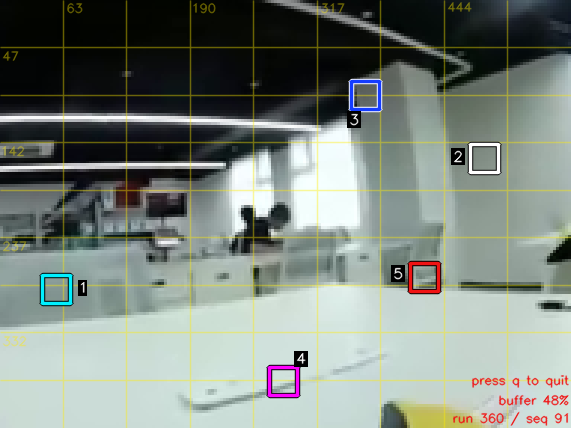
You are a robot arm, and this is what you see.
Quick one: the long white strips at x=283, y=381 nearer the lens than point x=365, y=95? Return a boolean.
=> true
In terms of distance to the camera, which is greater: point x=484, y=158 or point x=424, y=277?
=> point x=484, y=158
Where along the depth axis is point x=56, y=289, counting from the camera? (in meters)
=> 0.95
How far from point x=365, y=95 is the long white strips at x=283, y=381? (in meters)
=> 4.44
